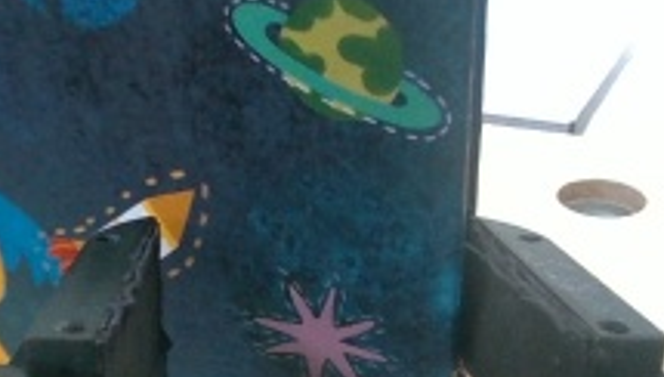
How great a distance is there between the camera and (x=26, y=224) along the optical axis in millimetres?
120

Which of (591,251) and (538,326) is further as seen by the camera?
(591,251)

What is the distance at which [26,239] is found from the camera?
0.123 m

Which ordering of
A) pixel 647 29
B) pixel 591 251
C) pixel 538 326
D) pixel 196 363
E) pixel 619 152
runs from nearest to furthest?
pixel 538 326, pixel 196 363, pixel 591 251, pixel 619 152, pixel 647 29

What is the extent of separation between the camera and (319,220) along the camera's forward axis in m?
0.092

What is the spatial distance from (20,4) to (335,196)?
52 mm

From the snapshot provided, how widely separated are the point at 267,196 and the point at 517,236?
3.5 centimetres

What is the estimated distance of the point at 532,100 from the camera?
1914 millimetres

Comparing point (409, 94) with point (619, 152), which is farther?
point (619, 152)

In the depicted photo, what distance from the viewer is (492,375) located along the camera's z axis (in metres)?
0.089

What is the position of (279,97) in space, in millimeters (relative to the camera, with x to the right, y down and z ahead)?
(-7, -12, 87)

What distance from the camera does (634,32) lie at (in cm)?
244.8

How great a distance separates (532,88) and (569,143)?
4.911 ft

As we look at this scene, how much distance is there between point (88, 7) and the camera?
0.293 feet

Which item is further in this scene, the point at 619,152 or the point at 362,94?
the point at 619,152

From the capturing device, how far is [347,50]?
0.083m

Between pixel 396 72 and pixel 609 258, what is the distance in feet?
1.063

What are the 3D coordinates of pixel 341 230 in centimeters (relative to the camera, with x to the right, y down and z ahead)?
(0.1, 0.6, 9.2)

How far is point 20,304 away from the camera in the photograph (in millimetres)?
139

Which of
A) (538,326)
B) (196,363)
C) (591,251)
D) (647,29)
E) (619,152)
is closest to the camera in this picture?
(538,326)

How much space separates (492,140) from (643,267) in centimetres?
17.4

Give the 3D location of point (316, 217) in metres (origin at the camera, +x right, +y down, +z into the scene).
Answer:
(-0.002, 0.004, 0.092)
